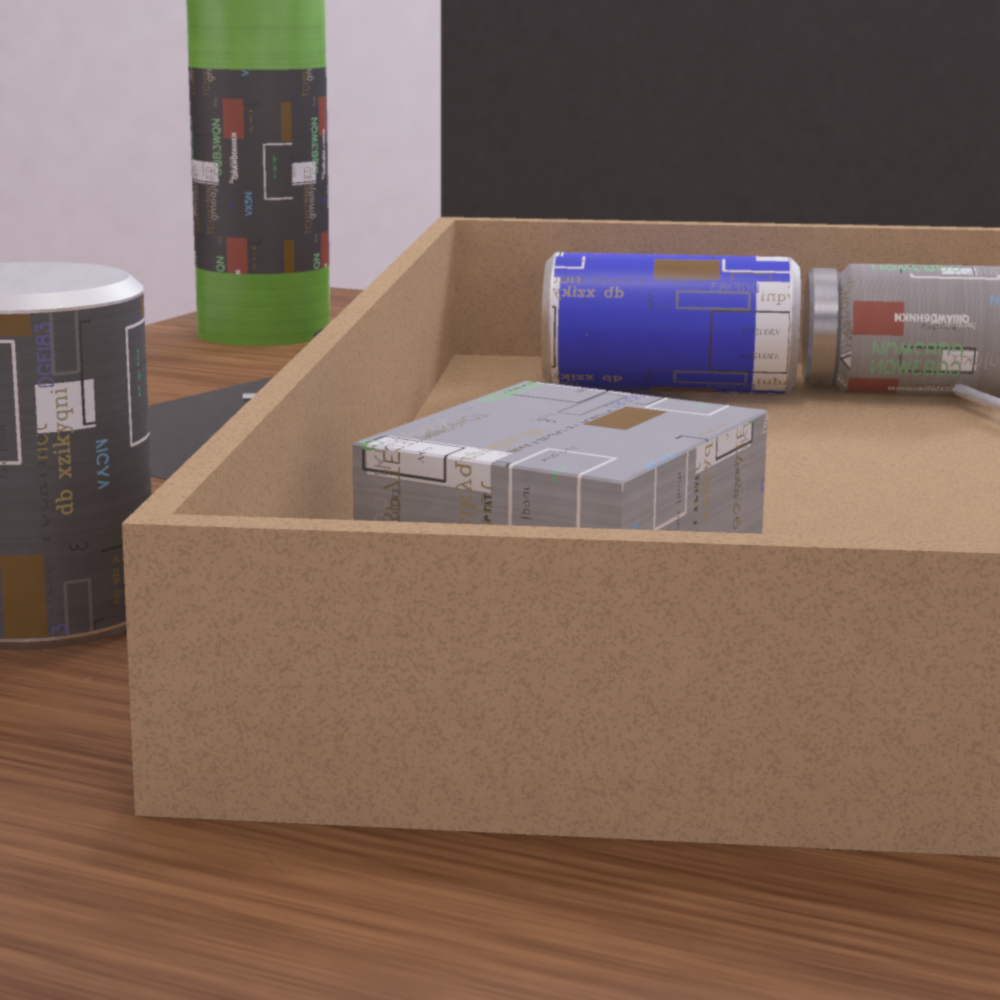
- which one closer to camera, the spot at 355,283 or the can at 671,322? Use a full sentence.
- Comparing how far the spot at 355,283 and the can at 671,322 are from the camera, the nearer is the can at 671,322.
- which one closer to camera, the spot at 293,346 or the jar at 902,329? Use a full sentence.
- Comparing how far the spot at 293,346 and the jar at 902,329 are from the camera, the nearer is the jar at 902,329.
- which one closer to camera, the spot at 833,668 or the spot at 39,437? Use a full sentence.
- Comparing how far the spot at 833,668 and the spot at 39,437 are from the camera, the nearer is the spot at 833,668.
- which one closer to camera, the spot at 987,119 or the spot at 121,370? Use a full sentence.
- Comparing how far the spot at 987,119 and the spot at 121,370 are from the camera, the nearer is the spot at 121,370.
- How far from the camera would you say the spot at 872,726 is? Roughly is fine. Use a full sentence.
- The range from the camera to the spot at 872,726 is 46 centimeters.
